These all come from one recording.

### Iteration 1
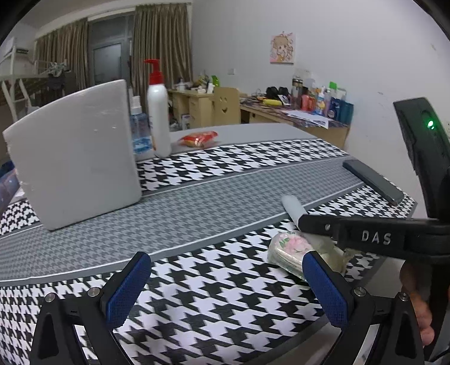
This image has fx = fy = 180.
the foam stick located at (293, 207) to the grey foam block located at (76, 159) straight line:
0.267 m

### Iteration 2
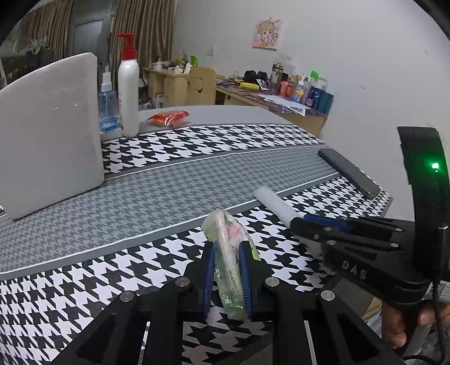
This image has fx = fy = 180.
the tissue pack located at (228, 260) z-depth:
0.107 m
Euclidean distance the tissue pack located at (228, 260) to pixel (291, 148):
0.323 m
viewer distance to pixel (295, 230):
0.170 m
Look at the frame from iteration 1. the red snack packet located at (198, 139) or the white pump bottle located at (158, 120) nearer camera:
the white pump bottle
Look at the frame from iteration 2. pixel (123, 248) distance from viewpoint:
0.138 m
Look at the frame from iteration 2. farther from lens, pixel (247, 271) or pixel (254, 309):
pixel (247, 271)
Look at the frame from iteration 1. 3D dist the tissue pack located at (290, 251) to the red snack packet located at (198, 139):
0.311 m
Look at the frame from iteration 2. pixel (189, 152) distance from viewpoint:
0.287 m
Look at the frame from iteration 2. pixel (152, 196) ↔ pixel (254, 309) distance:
0.168 m
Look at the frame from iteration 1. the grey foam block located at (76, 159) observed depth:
0.156 m
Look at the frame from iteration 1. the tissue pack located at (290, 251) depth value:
0.141 m
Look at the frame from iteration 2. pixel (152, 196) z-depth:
0.196 m
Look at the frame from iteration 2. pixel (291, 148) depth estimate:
0.371 m
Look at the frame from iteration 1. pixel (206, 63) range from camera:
2.599 m
